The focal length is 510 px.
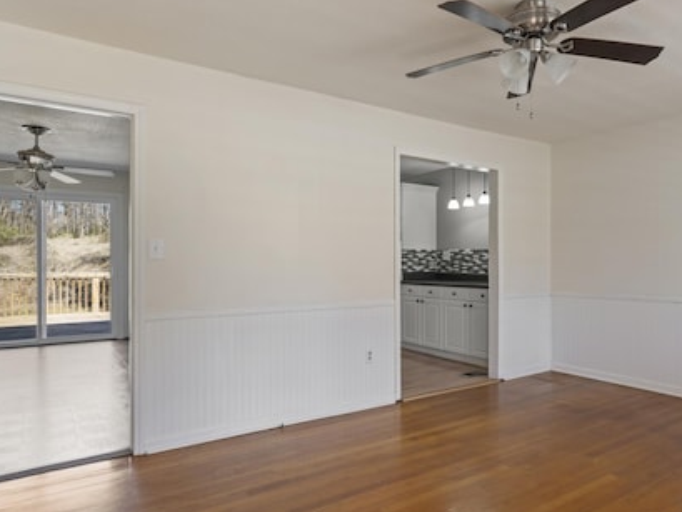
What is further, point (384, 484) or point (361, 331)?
point (361, 331)

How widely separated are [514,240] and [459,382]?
1.49m

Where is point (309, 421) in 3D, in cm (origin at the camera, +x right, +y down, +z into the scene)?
(-22, 120, 379)

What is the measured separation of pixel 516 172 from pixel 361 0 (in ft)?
10.3

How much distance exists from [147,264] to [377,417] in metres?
1.97

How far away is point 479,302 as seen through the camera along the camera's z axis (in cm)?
546

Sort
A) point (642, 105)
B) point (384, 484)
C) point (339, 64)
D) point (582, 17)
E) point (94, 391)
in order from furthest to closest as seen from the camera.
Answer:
point (94, 391), point (642, 105), point (339, 64), point (384, 484), point (582, 17)

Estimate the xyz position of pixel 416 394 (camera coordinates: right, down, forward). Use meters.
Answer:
(0.66, 1.20, 4.46)

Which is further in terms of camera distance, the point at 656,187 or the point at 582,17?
the point at 656,187

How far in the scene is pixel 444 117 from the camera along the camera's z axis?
438cm

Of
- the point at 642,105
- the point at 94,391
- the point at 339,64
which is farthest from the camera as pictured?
the point at 94,391

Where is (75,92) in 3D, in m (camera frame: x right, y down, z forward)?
(-1.51, -0.93, 3.00)

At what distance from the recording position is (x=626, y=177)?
465 centimetres

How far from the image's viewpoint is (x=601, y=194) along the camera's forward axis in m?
4.87

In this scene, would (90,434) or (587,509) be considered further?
(90,434)

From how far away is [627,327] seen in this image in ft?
15.2

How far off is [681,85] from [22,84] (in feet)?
13.7

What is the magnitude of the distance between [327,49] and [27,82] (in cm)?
165

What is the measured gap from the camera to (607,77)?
335cm

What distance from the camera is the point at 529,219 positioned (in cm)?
517

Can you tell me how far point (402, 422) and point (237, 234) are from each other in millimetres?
1786

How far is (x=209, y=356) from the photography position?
3416 mm

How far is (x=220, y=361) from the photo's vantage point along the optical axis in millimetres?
3464
